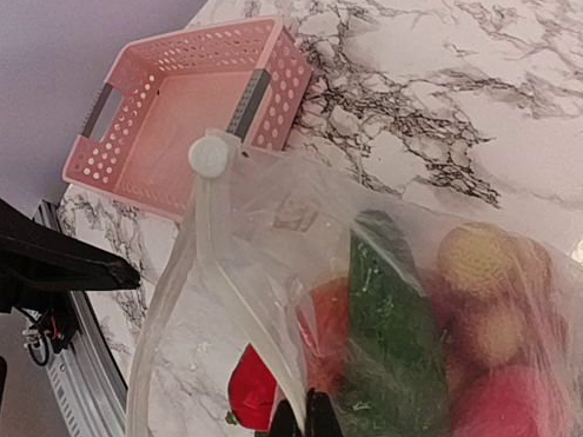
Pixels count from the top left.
Which of the spot at pixel (0, 141) and the spot at pixel (421, 79) is at the greater distance from the camera?
Answer:
spot at pixel (0, 141)
Order the spot at pixel (582, 73) and the spot at pixel (48, 38) by distance to the camera: which is closest?
Answer:
spot at pixel (582, 73)
how far is it the spot at pixel (582, 73) to the spot at pixel (25, 295)
Answer in millimeters.
Answer:
711
Estimate the real-world distance between the spot at pixel (48, 38) and the spot at pixel (517, 85). Answer in millimeters.
Answer:
654
Of the spot at pixel (25, 295) and the spot at pixel (517, 85), which is a longer way from the camera?
Answer:
spot at pixel (25, 295)
Work out how far the spot at pixel (576, 93) is from the camera's viewpoint. Answer in millimeters.
Answer:
261
The spot at pixel (421, 79) and the spot at pixel (576, 93): distance in millimeters?
Answer:
141
